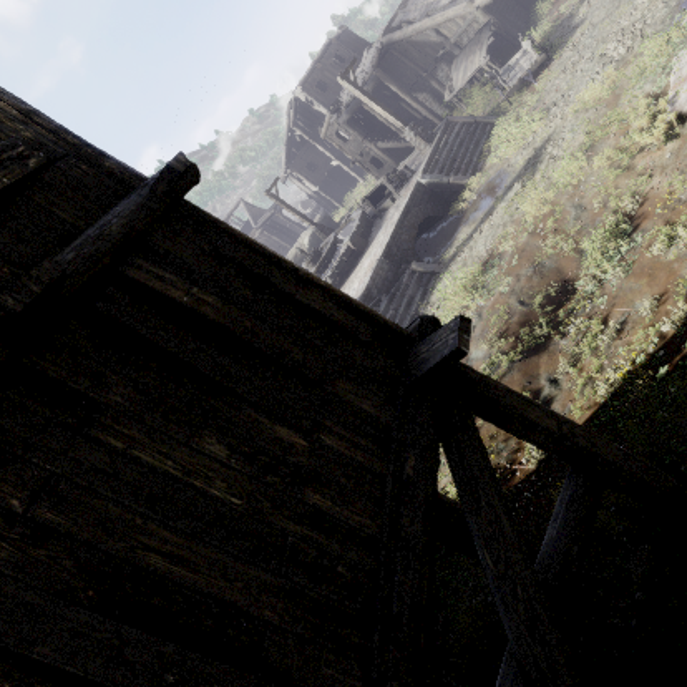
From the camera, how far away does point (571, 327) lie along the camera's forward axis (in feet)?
35.2

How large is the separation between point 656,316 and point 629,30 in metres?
11.0

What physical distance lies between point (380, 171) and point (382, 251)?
17346mm

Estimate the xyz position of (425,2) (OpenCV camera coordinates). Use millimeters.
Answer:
(4592, -18977, 27908)

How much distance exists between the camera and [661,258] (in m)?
9.52

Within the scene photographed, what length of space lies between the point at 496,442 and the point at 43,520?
8.94 metres

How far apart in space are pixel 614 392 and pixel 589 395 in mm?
539

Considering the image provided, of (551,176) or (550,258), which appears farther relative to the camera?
(551,176)

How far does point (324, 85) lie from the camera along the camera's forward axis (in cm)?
4359

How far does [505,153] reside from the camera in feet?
58.5

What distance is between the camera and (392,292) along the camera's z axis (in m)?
17.5

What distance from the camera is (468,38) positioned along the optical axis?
2623cm

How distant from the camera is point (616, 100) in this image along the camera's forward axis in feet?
43.4

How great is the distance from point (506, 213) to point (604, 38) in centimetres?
701

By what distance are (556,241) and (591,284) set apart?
2007 millimetres

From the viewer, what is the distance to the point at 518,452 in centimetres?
994

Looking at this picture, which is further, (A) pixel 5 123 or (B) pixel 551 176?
(B) pixel 551 176

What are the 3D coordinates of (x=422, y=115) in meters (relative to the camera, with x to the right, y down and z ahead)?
(4.83, -13.95, 31.33)

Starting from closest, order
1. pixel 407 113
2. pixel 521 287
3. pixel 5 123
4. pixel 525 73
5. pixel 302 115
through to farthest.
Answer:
1. pixel 5 123
2. pixel 521 287
3. pixel 525 73
4. pixel 407 113
5. pixel 302 115

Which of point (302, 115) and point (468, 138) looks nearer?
point (468, 138)

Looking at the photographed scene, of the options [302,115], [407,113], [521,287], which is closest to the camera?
[521,287]

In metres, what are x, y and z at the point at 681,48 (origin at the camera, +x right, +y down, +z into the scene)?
(7.79, -6.79, 11.78)

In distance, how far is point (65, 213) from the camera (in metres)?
3.79
